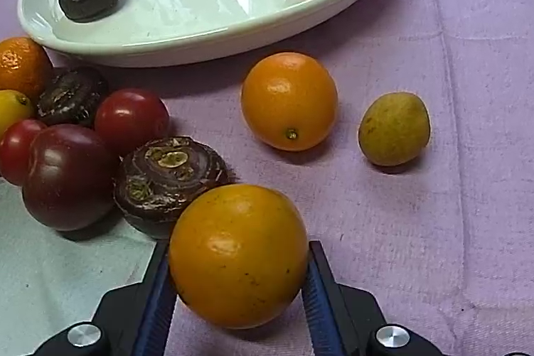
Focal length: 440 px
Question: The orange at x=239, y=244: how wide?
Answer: 34 millimeters

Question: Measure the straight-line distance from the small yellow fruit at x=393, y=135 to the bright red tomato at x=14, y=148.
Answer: 156 millimeters

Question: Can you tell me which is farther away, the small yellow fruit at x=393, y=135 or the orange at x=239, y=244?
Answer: The small yellow fruit

